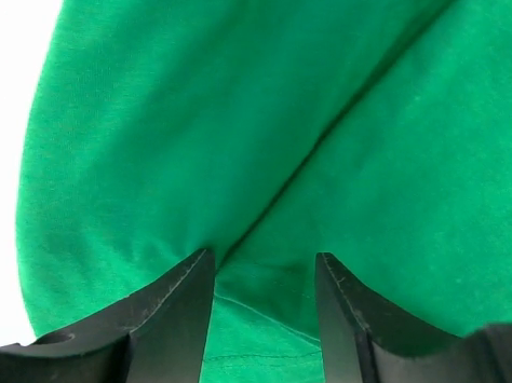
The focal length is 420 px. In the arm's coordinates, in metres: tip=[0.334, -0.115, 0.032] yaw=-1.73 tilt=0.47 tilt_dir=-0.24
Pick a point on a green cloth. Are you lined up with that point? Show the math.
Green cloth: at (371, 162)
Going straight down, the gripper lands at: (264, 248)
Gap right in the picture ≈ 0.036 m
Gap up in the picture ≈ 0.034 m
Picture right, in the arm's axes = (cos(yaw), sin(yaw)) = (cos(-1.73), sin(-1.73)) = (-0.159, -0.987)
Picture up, in the arm's axes = (-sin(yaw), cos(yaw)) = (0.987, -0.159)
Move = gap right * picture right + gap up * picture up = 0.036 * (-0.159, -0.987) + 0.034 * (0.987, -0.159) = (0.028, -0.041) m
New position = tip + move = (0.334, -0.115) + (0.028, -0.041) = (0.362, -0.156) m
Distance to move = sqrt(0.028^2 + (-0.041)^2) = 0.050 m
Lined up (within 0.02 m)? 0.050 >= 0.02, so no
